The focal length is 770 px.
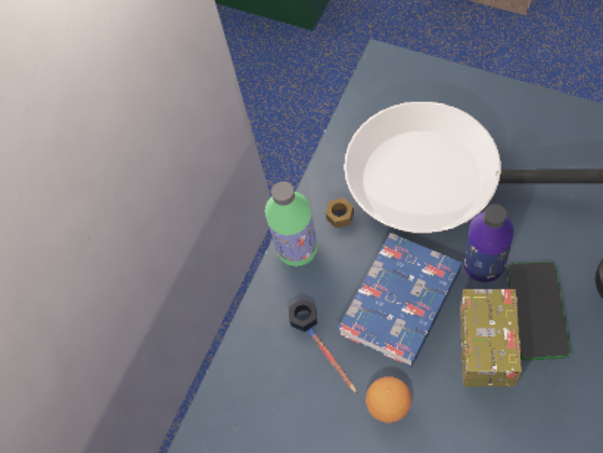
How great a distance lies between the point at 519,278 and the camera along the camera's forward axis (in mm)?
1105

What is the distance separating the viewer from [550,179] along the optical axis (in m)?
1.13

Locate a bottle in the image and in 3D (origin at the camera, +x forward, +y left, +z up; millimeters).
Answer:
(291, 225), at (1067, 13, 2)

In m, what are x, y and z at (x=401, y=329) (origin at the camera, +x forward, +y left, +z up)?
(1.067, -0.142, -0.145)

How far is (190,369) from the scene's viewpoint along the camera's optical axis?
1.91 metres

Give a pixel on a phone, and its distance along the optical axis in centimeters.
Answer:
(540, 310), 107.5 centimeters

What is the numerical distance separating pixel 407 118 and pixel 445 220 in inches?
7.41

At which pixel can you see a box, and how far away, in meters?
(490,338), 1.004 meters

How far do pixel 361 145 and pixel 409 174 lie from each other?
3.47 inches

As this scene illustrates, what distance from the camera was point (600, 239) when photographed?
1.13 meters

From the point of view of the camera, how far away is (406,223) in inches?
46.33

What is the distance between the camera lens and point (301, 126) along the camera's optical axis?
229.4 centimetres

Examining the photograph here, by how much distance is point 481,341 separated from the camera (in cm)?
100.3

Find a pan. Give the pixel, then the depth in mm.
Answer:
[435,167], 1221 mm

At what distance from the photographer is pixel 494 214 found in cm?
100.5

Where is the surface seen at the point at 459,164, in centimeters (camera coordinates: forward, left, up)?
(121.9, -25.3, 10.0)
